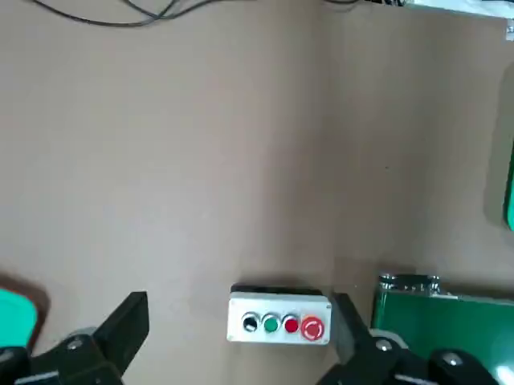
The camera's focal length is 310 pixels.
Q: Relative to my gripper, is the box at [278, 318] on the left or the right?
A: right
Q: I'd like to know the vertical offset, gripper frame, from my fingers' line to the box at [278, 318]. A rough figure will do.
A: 189 mm down
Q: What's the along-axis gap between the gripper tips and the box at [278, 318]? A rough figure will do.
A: 328 mm
